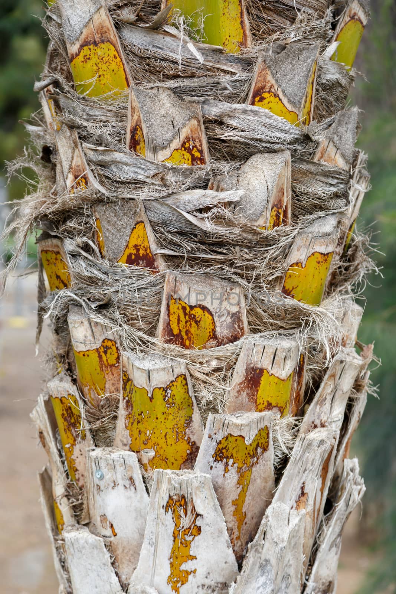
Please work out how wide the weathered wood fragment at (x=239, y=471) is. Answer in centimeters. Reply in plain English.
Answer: In reality, the weathered wood fragment at (x=239, y=471) is 7.9 cm wide.
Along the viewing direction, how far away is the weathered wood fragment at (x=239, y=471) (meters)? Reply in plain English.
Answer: The weathered wood fragment at (x=239, y=471) is at a depth of 0.823 m.
